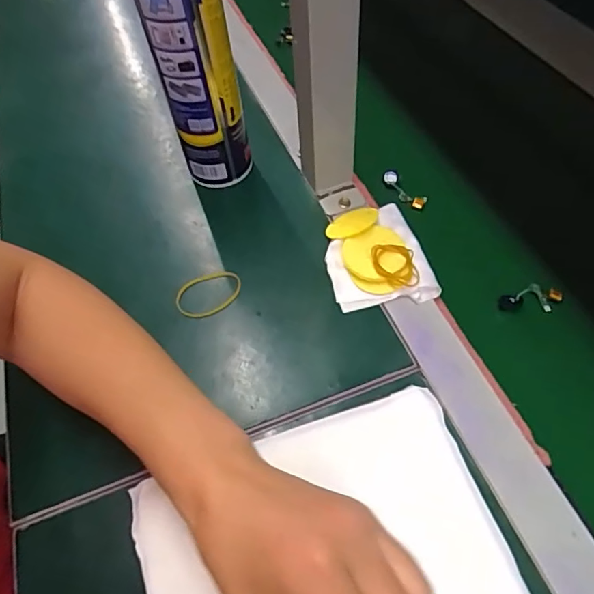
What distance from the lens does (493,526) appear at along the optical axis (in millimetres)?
310

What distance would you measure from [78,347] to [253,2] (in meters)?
0.830

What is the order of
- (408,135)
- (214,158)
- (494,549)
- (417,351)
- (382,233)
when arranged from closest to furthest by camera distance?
(494,549) → (417,351) → (382,233) → (214,158) → (408,135)

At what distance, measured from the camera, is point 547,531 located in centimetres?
30.9

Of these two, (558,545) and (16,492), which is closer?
(558,545)

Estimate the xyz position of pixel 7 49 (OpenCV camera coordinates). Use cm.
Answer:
(-41.8, -35.8, 72.4)

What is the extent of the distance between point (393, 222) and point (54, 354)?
295mm

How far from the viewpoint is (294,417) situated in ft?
1.188

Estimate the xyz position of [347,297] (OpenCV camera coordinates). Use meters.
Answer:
(0.043, 0.000, 0.421)

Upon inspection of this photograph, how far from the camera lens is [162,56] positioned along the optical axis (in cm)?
40.3

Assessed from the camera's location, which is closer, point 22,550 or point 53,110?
point 22,550

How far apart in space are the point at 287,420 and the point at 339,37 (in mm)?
315

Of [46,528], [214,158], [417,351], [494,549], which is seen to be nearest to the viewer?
[494,549]

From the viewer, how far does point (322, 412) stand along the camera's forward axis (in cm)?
36.1

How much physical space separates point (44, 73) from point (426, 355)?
694 mm

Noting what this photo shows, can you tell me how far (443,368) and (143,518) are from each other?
0.777 ft

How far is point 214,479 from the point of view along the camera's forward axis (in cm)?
25.6

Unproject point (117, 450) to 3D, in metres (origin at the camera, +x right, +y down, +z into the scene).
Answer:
(-0.127, 0.109, 0.354)

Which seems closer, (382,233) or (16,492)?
(16,492)

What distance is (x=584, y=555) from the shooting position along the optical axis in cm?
30.2

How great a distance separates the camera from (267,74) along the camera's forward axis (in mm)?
641

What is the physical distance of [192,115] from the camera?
17.53 inches

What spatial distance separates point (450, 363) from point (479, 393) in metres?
0.030
